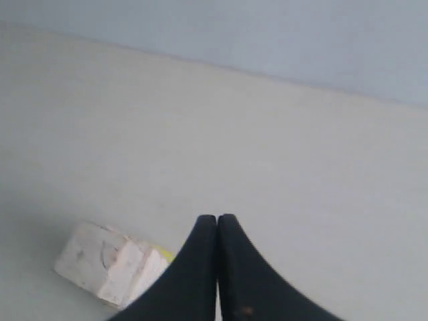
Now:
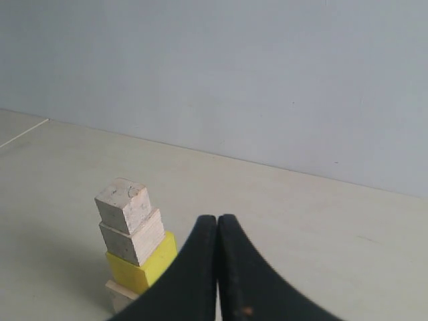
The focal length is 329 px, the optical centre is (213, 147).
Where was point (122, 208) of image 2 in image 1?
[92, 290]
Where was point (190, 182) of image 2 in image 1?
[191, 119]
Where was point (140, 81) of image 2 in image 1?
out of view
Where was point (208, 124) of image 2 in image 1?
[205, 35]
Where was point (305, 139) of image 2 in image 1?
[342, 52]
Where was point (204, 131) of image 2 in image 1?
[200, 44]
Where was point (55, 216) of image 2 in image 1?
[32, 179]
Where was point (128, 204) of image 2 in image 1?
[100, 280]
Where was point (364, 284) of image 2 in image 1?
[418, 255]
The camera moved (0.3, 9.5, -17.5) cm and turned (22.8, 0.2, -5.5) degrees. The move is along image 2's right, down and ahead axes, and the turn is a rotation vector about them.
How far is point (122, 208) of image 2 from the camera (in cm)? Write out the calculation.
Same point in image 1: (92, 290)
Lens distortion: small
Without the rotation = (92, 290) rotated by (-22.8, -0.2, 5.5) degrees = (27, 472)
Parallax in y = 472 - 208 = 264 px
Pixels from centre = 472 - 147 = 325 px
Depth = (focal length · move down - pixels from centre · move ahead) / parallax = (329 · 9.5 - 325 · (-17.5)) / 264 = (3125.5 - (-5687.5)) / 264 = 8813 / 264 = 33.4 cm
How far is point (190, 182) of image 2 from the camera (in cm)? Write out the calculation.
Same point in image 1: (191, 119)
Lens distortion: small
Without the rotation = (191, 119) rotated by (-22.8, -0.2, 5.5) degrees = (185, 251)
Parallax in y = 251 - 182 = 69 px
Pixels from centre = 251 - 147 = 104 px
Depth = (focal length · move down - pixels from centre · move ahead) / parallax = (329 · 9.5 - 104 · (-17.5)) / 69 = (3125.5 - (-1820)) / 69 = 4945.5 / 69 = 71.7 cm
